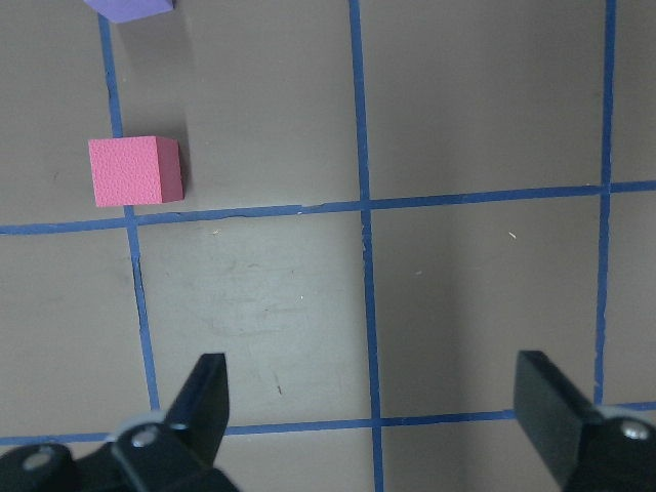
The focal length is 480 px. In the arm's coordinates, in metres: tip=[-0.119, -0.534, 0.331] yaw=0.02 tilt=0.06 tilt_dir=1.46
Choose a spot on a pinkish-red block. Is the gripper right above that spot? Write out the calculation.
Pinkish-red block: pixel (133, 171)
Where the gripper would land: (352, 234)
Error right in the image ~ -0.193 m
Error up in the image ~ 0.067 m
Image right, in the arm's axes = (cos(yaw), sin(yaw)) = (cos(0.02), sin(0.02)) = (1.000, 0.020)
Image up, in the arm's axes = (-sin(yaw), cos(yaw)) = (-0.020, 1.000)
Move = error right * image right + error up * image up = -0.193 * (1.000, 0.020) + 0.067 * (-0.020, 1.000) = (-0.194, 0.063) m
New position = tip + move = (-0.119, -0.534) + (-0.194, 0.063) = (-0.313, -0.471) m
Distance to move = sqrt((-0.194)**2 + 0.063**2) = 0.204 m
Lined up (within 0.02 m)? 0.204 >= 0.02, so no
